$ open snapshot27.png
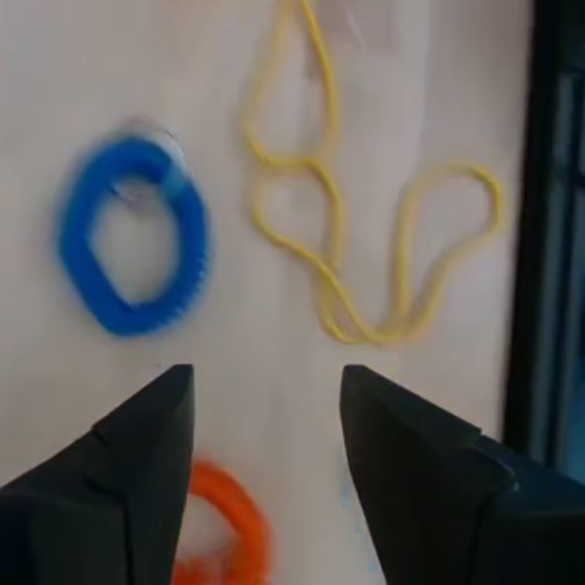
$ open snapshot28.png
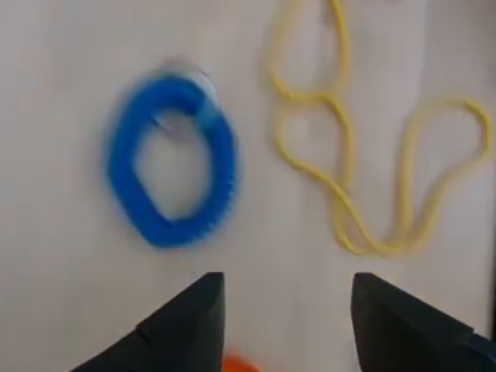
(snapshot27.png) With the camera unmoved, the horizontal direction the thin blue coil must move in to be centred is right.
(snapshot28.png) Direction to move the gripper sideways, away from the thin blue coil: right.
